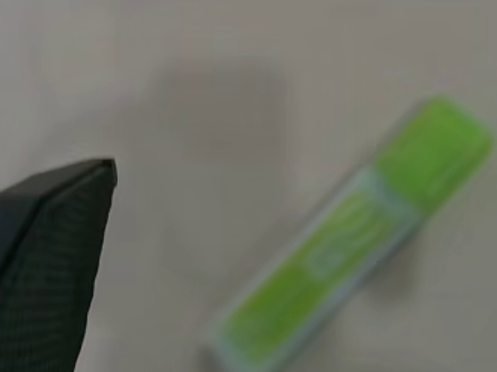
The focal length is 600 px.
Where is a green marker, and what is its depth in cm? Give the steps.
Position in the image: (348, 238)
Opposite edges: (220, 368), (469, 114)
Size in the image = √((469 - 220)² + (368 - 114)²) = 356 px
True size ≈ 11.4 cm
Distance from the camera = focal length × true size / size in the image = 600 × 11.4 / 356 = 19.2 cm
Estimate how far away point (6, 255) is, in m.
0.064
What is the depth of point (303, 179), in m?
0.205
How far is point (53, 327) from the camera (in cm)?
7.5
